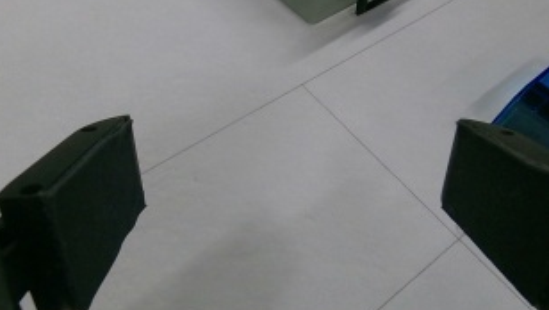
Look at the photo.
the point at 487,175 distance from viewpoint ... 3.4 inches
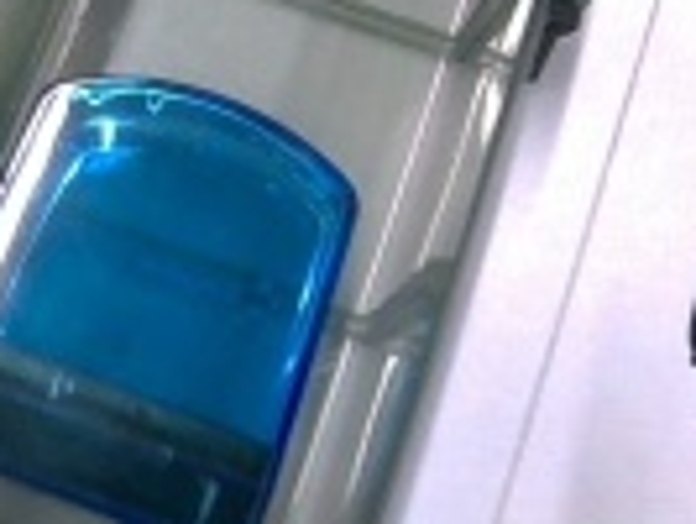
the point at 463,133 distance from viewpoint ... 7.4 inches
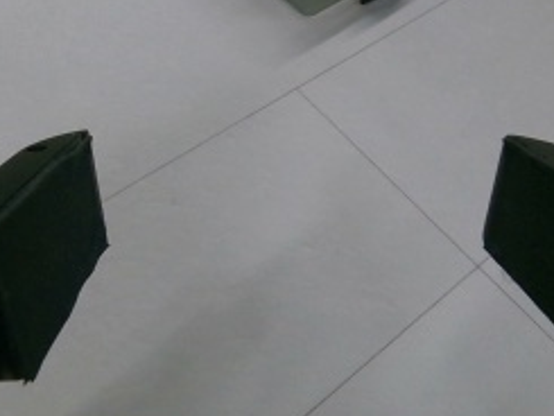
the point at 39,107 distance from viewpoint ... 7.2 inches
